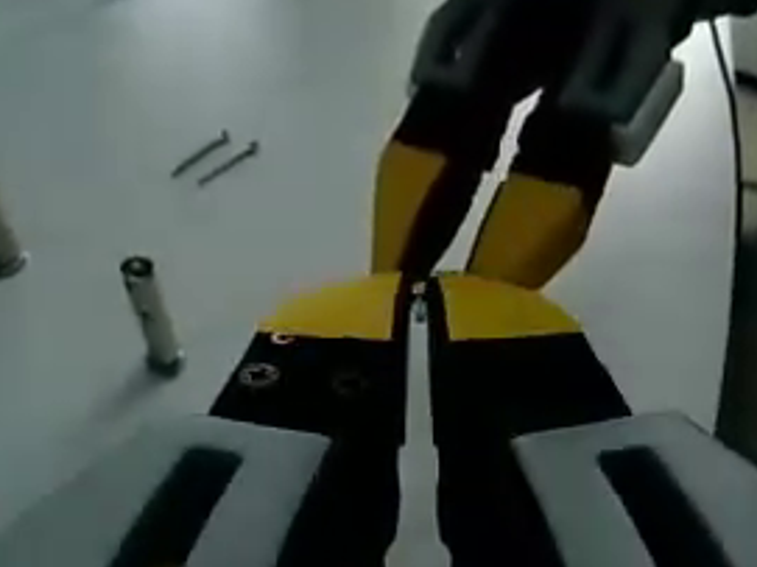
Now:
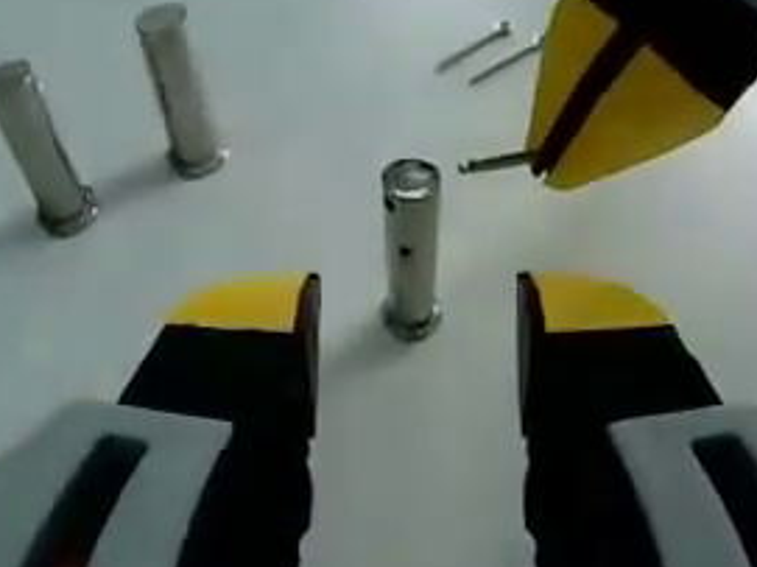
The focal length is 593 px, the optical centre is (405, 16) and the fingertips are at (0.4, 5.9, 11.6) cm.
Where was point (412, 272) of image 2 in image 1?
[155, 329]
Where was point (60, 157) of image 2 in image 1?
out of view
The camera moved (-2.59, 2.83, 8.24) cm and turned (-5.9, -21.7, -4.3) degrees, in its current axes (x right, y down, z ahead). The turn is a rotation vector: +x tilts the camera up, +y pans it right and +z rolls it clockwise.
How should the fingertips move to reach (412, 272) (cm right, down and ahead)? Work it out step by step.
In image 1: (155, 329)
Lens distortion: too large to triangulate
Estimated depth ≈ 14.1 cm
Right of the camera ≈ 0.2 cm
Down from the camera ≈ 6.5 cm
Offset = (right, down, depth) - fingertips = (0.2, 6.5, 14.1) - (0.4, 5.9, 11.6) = (-0.2, 0.6, 2.5) cm
Between the fingers? no
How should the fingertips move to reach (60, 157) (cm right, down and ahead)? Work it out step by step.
In image 1: out of view, so can't triangulate
Estimated depth ≈ 17.5 cm
Right of the camera ≈ -11.9 cm
Down from the camera ≈ 4.9 cm
Offset = (right, down, depth) - fingertips = (-11.9, 4.9, 17.5) - (0.4, 5.9, 11.6) = (-12.3, -1.0, 5.9) cm
Between the fingers? no
